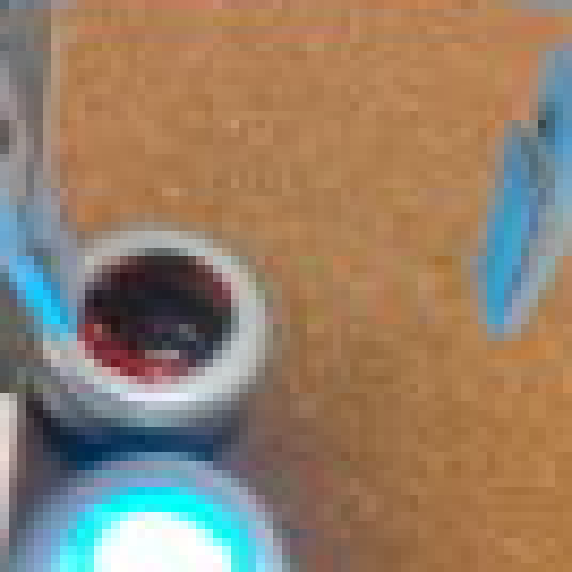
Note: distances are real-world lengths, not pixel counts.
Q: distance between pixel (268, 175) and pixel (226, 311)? Around 10.1 cm
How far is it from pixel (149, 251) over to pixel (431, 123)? Around 16.4 cm
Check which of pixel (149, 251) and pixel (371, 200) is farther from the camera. Pixel (371, 200)
